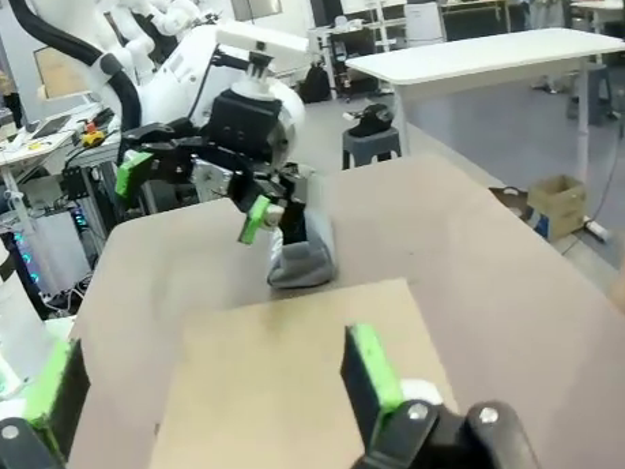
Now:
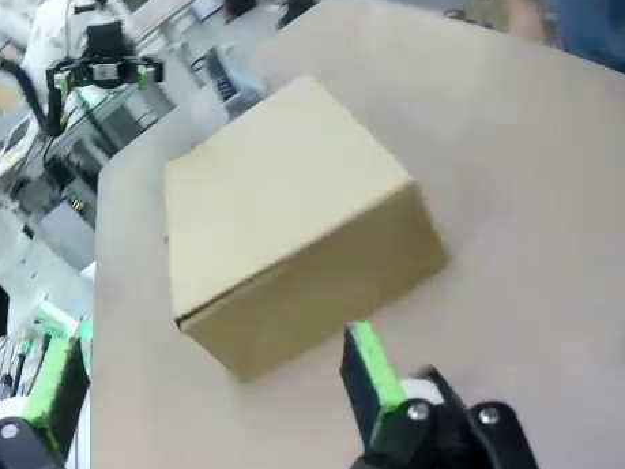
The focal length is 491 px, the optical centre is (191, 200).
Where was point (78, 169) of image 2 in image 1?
[95, 187]
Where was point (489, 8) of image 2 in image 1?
[553, 204]
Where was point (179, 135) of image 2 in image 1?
[211, 238]
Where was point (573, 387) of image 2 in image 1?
out of view
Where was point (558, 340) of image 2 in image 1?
out of view
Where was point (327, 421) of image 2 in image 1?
out of view
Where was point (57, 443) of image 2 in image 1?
on the gripper
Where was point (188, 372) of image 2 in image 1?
out of view
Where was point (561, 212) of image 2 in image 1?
out of view
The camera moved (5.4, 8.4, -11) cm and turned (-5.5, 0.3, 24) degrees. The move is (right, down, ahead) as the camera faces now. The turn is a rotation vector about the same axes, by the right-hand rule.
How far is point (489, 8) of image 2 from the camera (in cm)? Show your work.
Match in image 1: (553, 204)
Lens distortion: too large to triangulate
Depth ≈ 180.7 cm
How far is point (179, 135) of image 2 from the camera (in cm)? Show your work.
Match in image 1: (211, 238)
Lens distortion: small
With the camera's turn undone = (211, 238) rotated by (5.5, -0.3, -24) degrees = (212, 181)
Disparity in y = 181 − 135 = 46 px
Pixels from centre = 181 − 200 = -19 px
Depth = (focal length × move down − pixels from centre × move ahead) / disparity = (491 × 8.4 − (-19) × (-11)) / 46 = (4124.4 − 209) / 46 = 3915.4 / 46 = 85.1 cm
